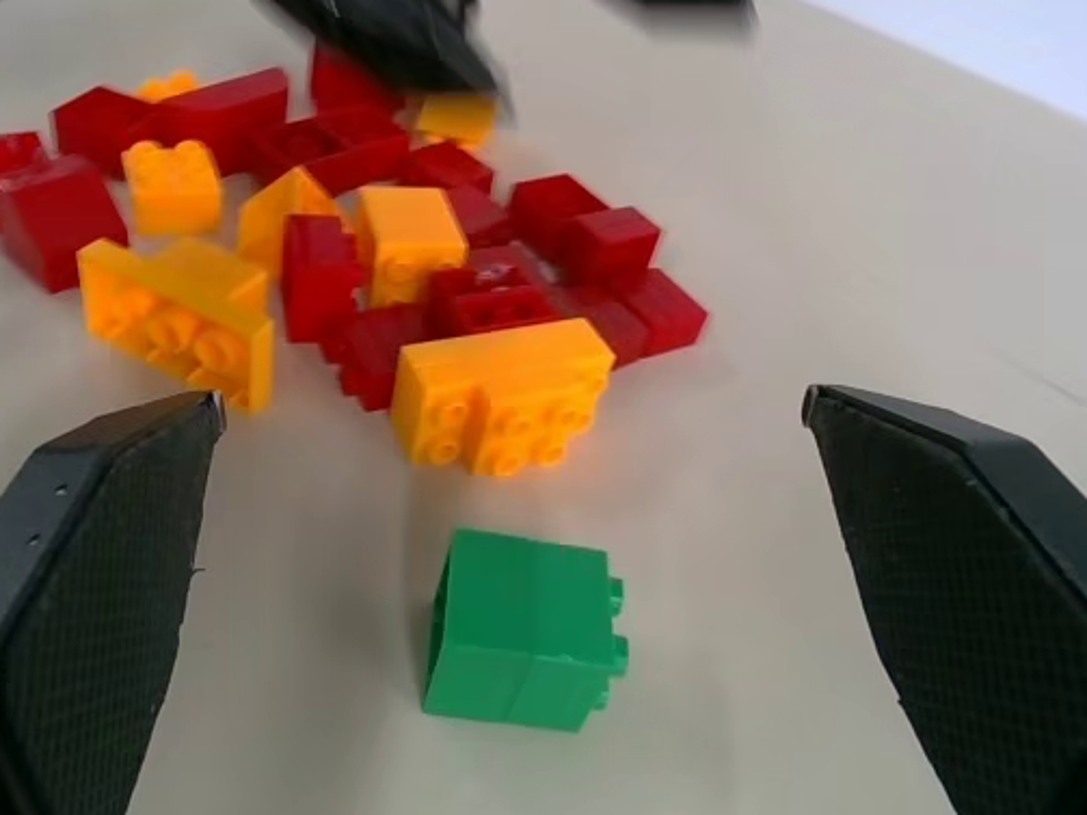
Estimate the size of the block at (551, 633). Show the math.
Physical span ≈ 4.3 cm
Edge pixels: (434, 620), (627, 643)
Span in the image = sqrt((627 - 434)^2 + (643 - 620)^2) = 194 px
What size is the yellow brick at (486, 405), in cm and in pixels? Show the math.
Physical span ≈ 6.4 cm
Edge pixels: (391, 421), (605, 387)
Span in the image = sqrt((605 - 391)^2 + (421 - 387)^2) = 217 px
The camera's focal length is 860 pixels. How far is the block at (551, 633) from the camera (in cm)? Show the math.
Distance = focal length * physical span / span in the image = 860 * 4.3 / 194 = 19.1 cm
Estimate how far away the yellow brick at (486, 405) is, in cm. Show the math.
Distance = focal length * physical span / span in the image = 860 * 6.4 / 217 = 25.4 cm
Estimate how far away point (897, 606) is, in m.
0.082
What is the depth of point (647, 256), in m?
0.322
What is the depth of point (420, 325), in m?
0.272
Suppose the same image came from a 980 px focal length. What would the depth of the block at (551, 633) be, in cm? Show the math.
Distance = focal length * physical span / span in the image = 980 * 4.3 / 194 = 21.7 cm
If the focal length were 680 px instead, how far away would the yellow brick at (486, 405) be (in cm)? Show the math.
Distance = focal length * physical span / span in the image = 680 * 6.4 / 217 = 20.1 cm
